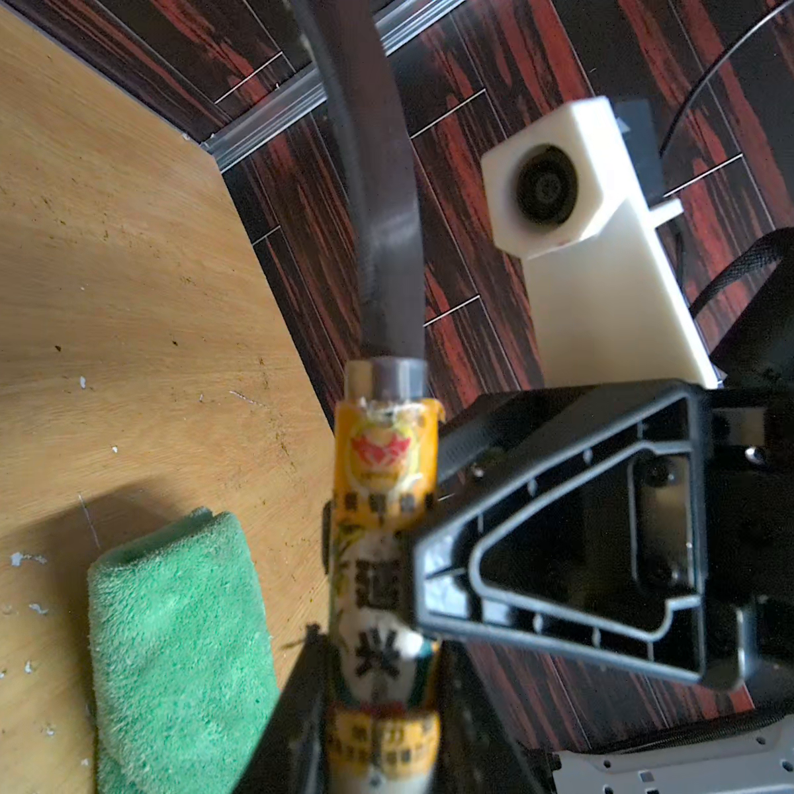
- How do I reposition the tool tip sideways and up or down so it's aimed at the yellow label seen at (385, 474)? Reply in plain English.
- The move is 0 cm to the right and 5 cm up.
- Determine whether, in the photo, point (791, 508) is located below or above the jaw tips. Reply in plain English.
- In the photo, point (791, 508) is above the jaw tips.
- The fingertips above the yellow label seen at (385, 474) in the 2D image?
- No.
